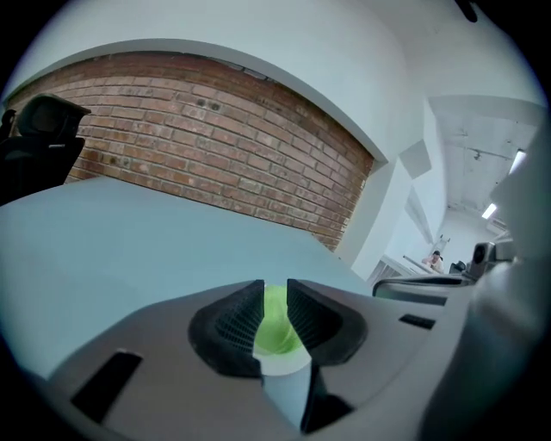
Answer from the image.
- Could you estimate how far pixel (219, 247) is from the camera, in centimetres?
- Maybe 31.1 cm.
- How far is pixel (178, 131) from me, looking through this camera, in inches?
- I'd estimate 16.6 in.
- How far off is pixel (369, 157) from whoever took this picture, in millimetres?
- Close to 777 mm.
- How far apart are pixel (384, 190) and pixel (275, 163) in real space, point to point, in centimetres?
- They're about 74.4 cm apart.
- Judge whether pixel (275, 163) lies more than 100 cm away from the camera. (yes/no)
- No
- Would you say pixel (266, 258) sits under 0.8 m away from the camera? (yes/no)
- Yes
